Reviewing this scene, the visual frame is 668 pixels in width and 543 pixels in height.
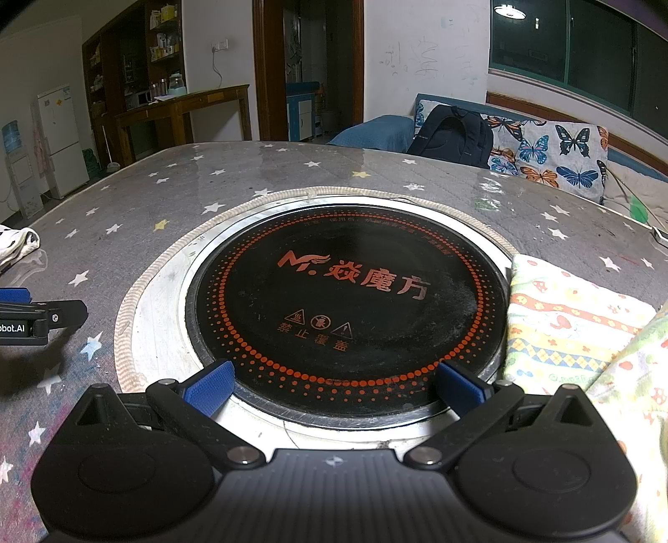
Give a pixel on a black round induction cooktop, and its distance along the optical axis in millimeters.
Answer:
(347, 301), 189 millimeters

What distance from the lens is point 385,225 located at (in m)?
0.262

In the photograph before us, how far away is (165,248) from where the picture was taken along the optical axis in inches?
9.40

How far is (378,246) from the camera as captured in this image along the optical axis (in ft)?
0.776

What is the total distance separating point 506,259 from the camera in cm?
22.2

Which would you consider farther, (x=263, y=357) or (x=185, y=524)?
(x=263, y=357)

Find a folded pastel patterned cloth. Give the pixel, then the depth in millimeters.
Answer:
(572,322), 148 millimeters

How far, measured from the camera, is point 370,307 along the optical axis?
0.607 ft

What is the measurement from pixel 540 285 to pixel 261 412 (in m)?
0.190

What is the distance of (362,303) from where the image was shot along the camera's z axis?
18.8 cm

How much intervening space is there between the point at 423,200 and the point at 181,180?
0.335 m

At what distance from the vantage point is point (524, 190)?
0.344 m

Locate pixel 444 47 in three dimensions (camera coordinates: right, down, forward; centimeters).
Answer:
(63.3, -142.0, 132.0)

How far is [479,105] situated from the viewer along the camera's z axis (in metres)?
1.378

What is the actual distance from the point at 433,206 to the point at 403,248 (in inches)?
3.53

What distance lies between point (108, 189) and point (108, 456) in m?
0.556

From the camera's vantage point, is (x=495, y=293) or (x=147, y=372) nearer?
(x=147, y=372)

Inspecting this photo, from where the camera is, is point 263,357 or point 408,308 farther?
point 408,308

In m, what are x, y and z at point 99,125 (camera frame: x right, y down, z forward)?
(-2.943, -2.009, 2.553)
